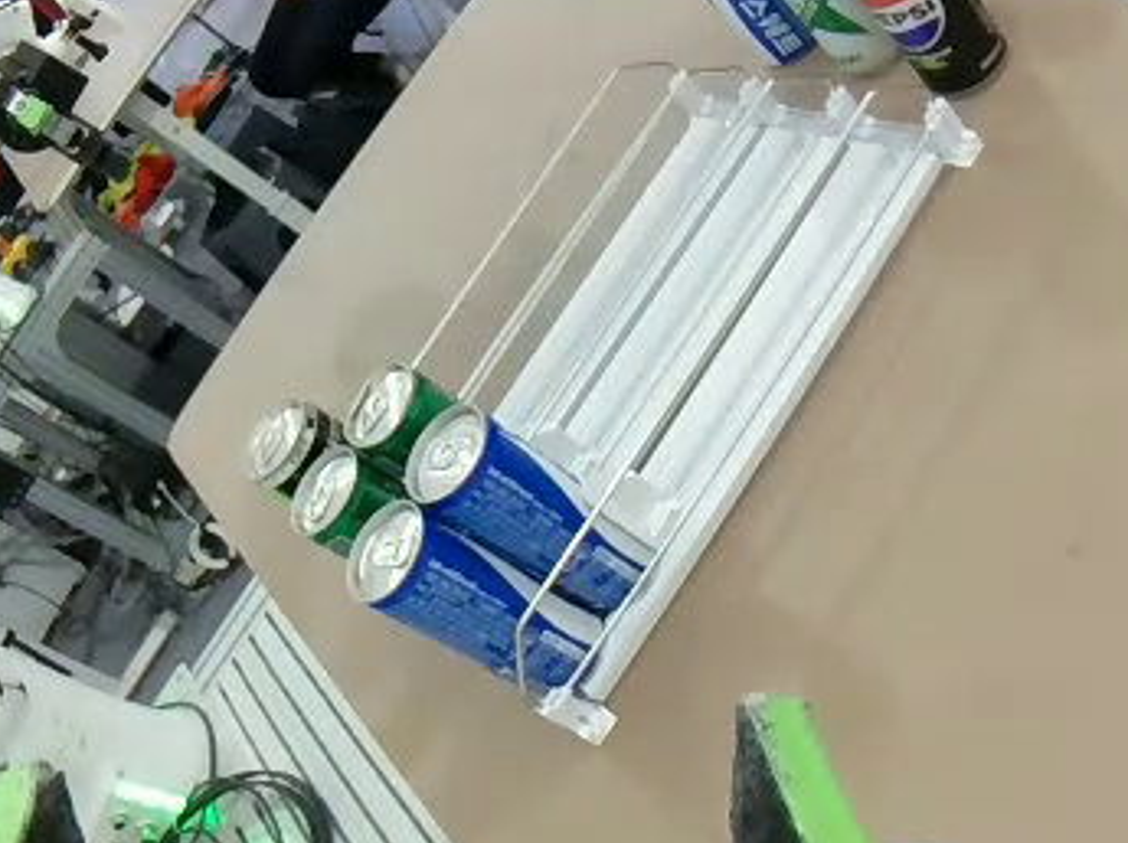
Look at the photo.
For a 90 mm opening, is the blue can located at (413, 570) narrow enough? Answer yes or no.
yes

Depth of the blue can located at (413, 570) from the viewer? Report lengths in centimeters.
52.9 cm

